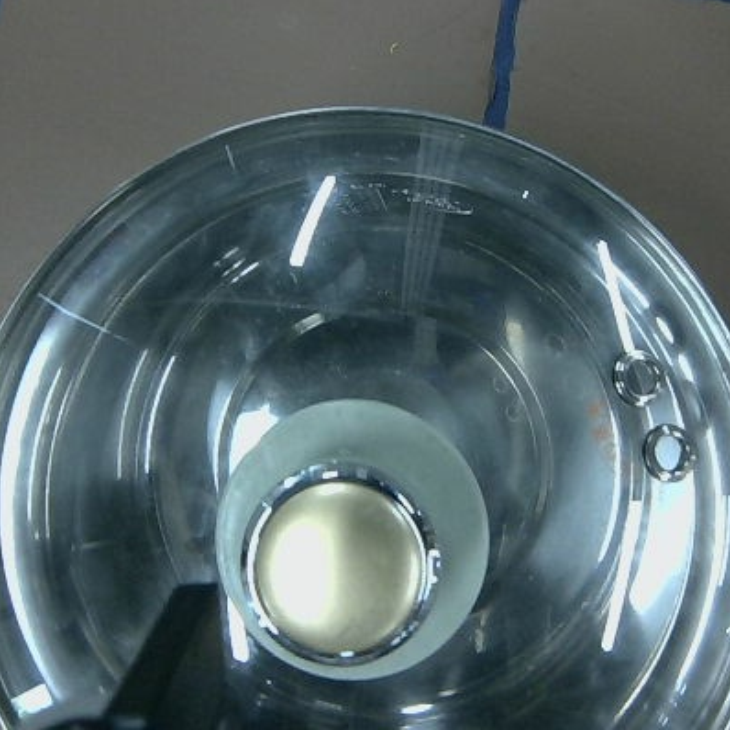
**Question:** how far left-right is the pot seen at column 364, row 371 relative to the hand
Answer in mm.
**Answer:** 31 millimetres left

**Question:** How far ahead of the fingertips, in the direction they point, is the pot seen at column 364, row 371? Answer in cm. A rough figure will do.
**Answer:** approximately 18 centimetres

